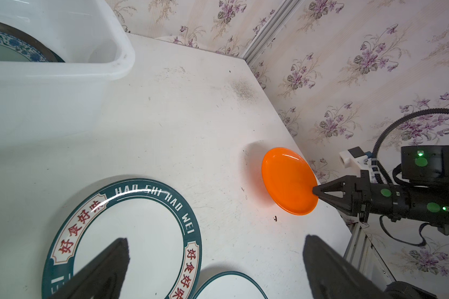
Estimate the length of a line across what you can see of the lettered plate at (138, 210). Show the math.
Actual size ~ 17.8 cm
Edge pixels: (55, 235), (201, 249)
Size in pixels = sqrt((201 - 55)**2 + (249 - 235)**2) = 147 px
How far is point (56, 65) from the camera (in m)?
0.149
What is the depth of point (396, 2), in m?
0.491
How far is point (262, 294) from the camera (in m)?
0.296
